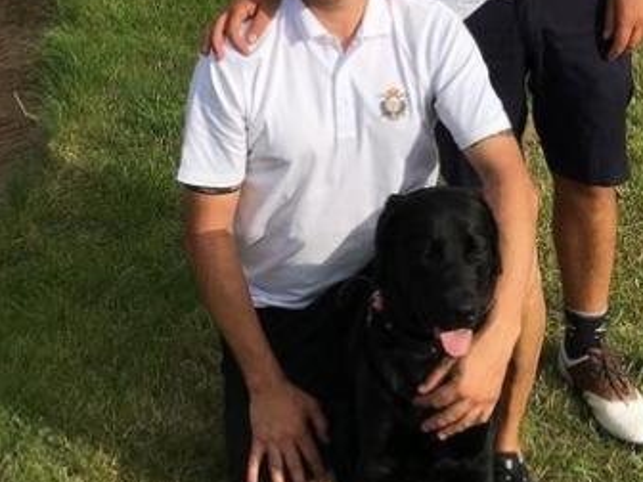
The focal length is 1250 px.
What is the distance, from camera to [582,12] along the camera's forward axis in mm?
3142

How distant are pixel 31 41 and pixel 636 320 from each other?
3.44m

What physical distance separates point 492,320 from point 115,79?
121 inches

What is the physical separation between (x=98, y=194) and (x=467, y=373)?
7.81 feet

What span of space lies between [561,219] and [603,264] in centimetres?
17

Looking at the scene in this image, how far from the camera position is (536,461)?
3338 millimetres

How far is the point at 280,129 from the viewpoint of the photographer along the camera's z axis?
2828 mm

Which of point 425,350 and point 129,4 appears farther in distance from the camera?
point 129,4

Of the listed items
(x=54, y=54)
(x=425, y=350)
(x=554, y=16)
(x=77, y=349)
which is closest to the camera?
(x=425, y=350)

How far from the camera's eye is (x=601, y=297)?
138 inches

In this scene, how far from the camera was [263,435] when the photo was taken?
296cm

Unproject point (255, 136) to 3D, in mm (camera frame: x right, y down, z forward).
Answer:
(-150, -237, 2854)

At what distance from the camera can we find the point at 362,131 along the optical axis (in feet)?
9.42

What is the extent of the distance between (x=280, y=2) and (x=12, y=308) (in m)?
1.60

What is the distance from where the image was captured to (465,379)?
8.51 feet

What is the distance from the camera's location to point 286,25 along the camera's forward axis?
2853 mm

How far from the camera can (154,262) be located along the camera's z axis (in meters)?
4.22

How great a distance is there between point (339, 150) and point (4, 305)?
5.30ft

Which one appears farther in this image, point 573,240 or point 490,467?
point 573,240

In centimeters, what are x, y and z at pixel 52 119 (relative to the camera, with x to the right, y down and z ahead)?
(-110, -50, 514)

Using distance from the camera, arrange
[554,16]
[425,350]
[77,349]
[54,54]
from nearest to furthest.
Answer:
[425,350]
[554,16]
[77,349]
[54,54]

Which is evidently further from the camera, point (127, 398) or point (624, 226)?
point (624, 226)

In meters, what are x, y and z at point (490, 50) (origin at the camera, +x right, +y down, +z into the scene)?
(0.42, -0.48, 3.13)
